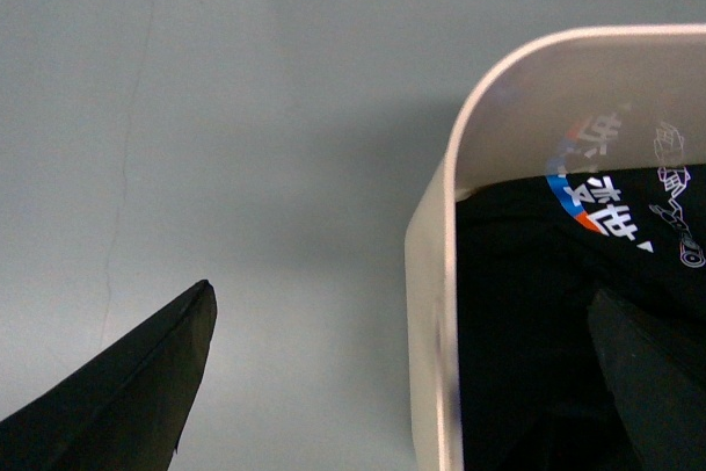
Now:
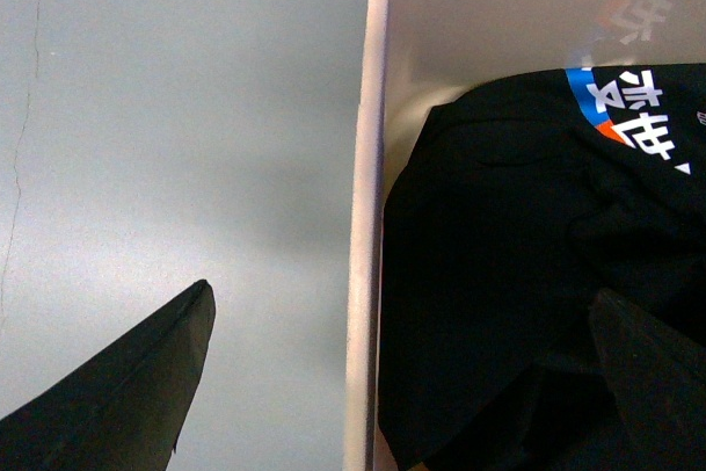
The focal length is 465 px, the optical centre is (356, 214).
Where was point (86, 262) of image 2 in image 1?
hidden
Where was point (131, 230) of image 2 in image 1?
hidden
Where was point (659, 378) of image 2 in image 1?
on the gripper
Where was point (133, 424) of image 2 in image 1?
on the gripper
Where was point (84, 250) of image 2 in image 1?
hidden
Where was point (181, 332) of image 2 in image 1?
on the gripper
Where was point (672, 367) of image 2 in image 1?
on the gripper
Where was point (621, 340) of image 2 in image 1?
on the gripper
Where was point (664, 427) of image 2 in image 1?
on the gripper
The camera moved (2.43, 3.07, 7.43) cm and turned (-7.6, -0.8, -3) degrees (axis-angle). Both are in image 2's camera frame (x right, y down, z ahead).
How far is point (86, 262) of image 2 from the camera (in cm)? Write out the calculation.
In image 1: hidden, so can't triangulate
Depth by eye: about 29.9 cm
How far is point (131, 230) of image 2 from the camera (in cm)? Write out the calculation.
In image 1: hidden, so can't triangulate
Depth by eye: about 29.9 cm
